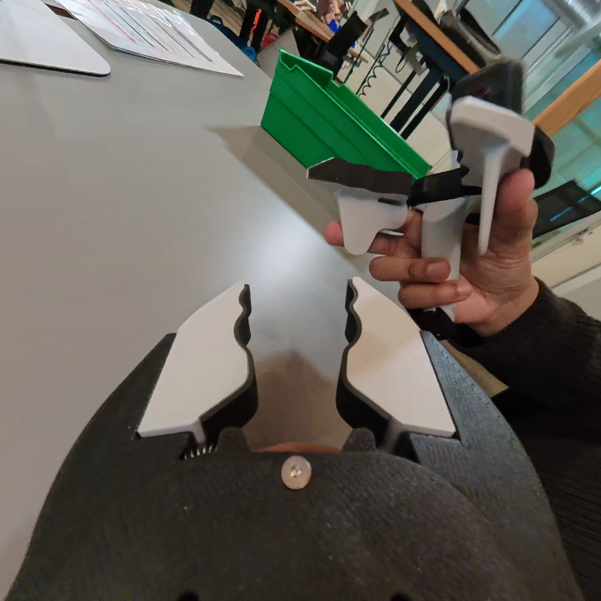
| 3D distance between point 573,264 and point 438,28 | 2693 millimeters |
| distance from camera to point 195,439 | 63 millimeters |
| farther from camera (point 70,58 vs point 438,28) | Point 438,28 |
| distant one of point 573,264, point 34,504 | Point 573,264 |
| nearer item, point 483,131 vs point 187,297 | Point 483,131 |
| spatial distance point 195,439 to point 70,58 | 413 millimeters |
